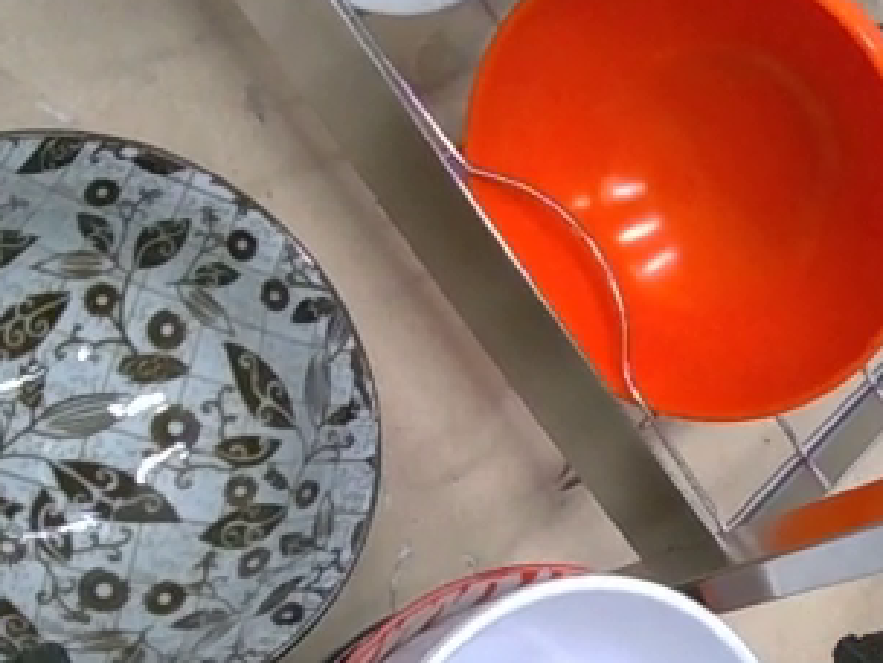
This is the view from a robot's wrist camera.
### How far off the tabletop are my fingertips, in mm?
161 millimetres

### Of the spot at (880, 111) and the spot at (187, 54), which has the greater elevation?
the spot at (880, 111)

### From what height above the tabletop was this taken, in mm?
293 millimetres

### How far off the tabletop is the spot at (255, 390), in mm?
27 millimetres

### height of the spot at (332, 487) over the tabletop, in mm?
47 millimetres

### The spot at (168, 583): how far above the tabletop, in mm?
17 millimetres

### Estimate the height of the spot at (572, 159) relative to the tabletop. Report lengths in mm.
63 millimetres

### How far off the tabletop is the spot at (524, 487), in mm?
0 millimetres

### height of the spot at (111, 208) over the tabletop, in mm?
42 millimetres

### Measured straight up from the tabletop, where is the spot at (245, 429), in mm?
22 millimetres

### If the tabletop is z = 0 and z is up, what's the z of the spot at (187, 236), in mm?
43 millimetres

